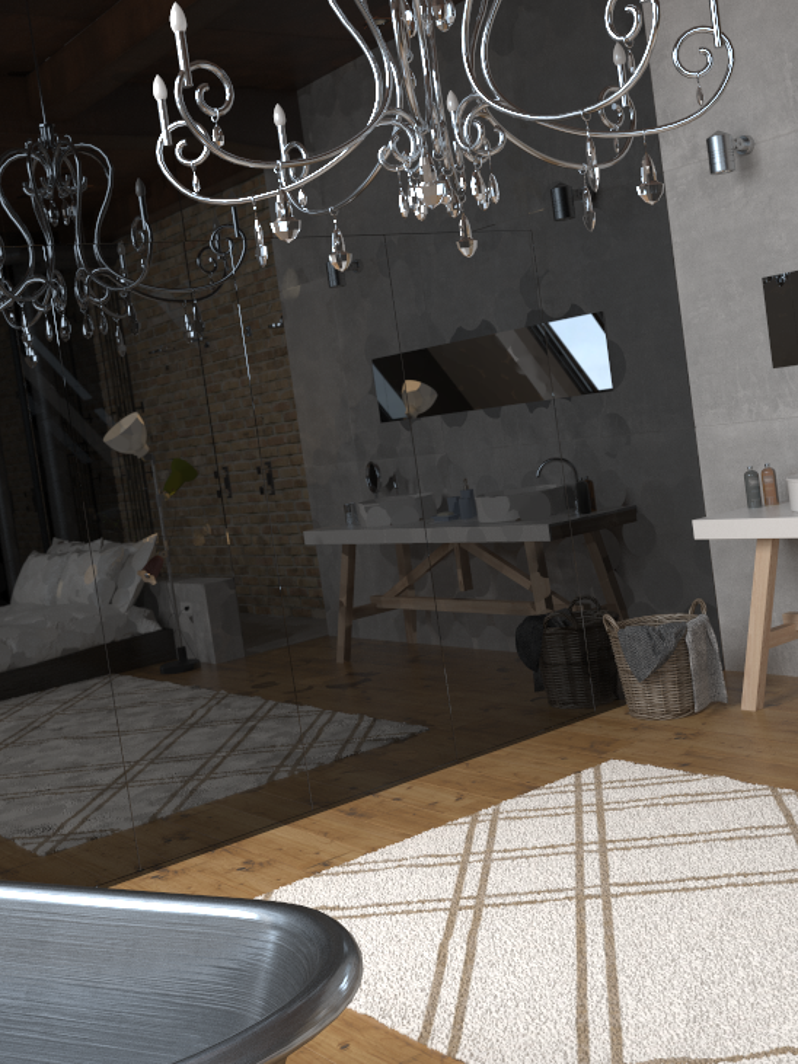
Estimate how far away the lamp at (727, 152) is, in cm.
524.9
